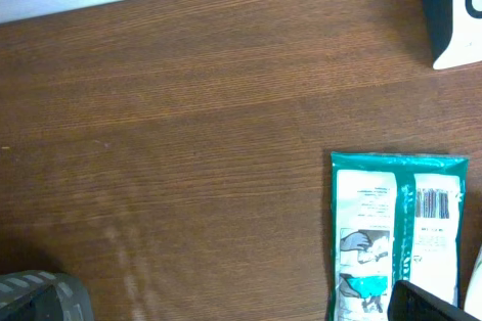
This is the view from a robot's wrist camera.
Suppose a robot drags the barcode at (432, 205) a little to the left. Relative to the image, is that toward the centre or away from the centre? Toward the centre.
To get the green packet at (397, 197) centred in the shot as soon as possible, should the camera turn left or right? Right.
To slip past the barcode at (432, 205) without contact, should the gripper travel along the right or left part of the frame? Left.
